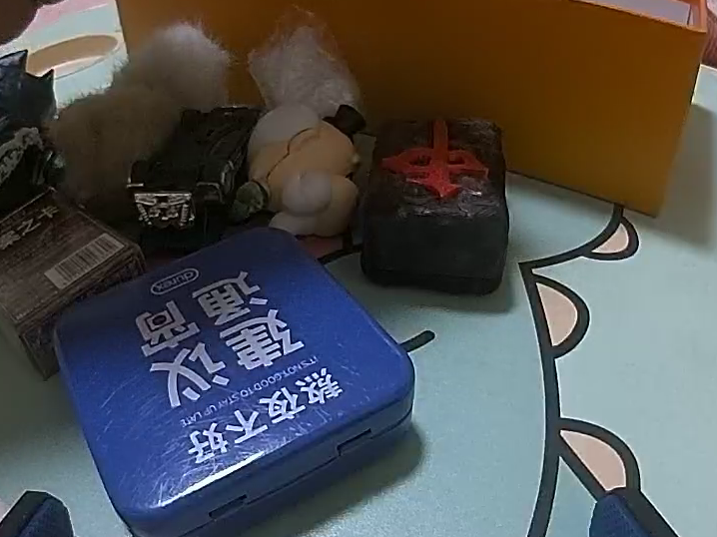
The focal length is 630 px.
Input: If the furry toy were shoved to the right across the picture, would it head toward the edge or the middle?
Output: The middle.
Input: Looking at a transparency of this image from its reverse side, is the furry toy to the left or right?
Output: Right.
